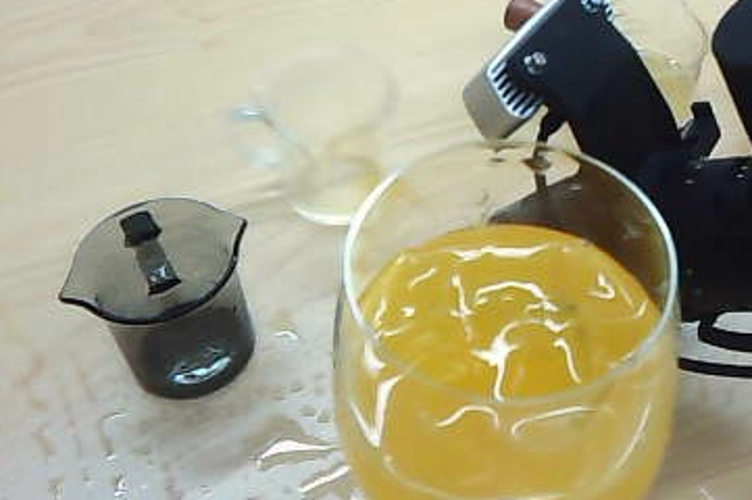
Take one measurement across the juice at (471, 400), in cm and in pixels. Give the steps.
True size ≈ 7.2 cm
Endpoints: (338, 400), (671, 400)
Apparent size = 671 - 338 = 333 px
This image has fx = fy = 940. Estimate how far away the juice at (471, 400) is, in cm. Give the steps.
Distance = focal length · true size / apparent size = 940 · 7.2 / 333 = 20.3 cm
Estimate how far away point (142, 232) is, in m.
0.377
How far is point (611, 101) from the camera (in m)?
0.330
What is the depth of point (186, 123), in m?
0.485
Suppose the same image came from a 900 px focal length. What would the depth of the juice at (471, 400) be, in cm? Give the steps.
Distance = focal length · true size / apparent size = 900 · 7.2 / 333 = 19.5 cm
